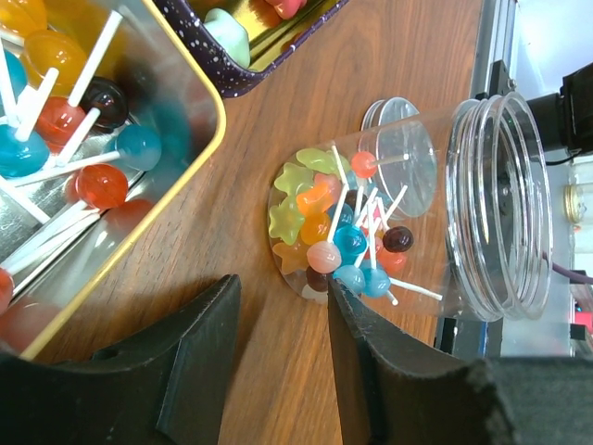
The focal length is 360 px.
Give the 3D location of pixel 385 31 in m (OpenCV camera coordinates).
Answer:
(0.063, -0.146, 0.270)

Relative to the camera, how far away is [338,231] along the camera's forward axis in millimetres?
161

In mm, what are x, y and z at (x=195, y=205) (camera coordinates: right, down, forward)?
(-43, -8, 144)

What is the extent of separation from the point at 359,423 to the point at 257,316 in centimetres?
9.6

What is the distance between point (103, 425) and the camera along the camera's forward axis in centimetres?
5.1

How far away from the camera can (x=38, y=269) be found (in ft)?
0.311

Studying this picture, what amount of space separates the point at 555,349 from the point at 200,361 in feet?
2.282

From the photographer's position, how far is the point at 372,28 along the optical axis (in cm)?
25.6

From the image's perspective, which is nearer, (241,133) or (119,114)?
(119,114)

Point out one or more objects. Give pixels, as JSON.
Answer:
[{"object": "lollipop tin", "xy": [200, 147]}]

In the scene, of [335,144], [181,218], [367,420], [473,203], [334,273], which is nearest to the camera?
[367,420]

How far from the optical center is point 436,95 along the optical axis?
1.079 ft

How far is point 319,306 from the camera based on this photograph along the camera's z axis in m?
0.193

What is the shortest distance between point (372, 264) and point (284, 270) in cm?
4.1

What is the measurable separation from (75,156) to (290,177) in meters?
0.092

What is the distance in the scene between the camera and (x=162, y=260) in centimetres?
13.3

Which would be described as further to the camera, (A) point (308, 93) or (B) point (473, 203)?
(A) point (308, 93)

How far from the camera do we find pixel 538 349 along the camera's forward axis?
0.512 metres
